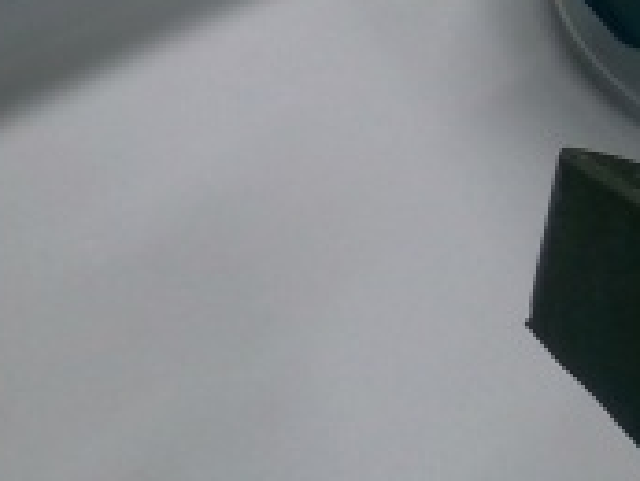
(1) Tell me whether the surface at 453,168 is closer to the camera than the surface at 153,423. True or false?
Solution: false
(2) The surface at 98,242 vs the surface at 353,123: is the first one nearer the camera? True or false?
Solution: true
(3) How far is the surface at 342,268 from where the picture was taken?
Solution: About 225 mm from the camera.
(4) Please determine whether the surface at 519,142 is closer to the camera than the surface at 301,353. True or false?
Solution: false
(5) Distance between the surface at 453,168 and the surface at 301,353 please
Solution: Looks like 78 mm.
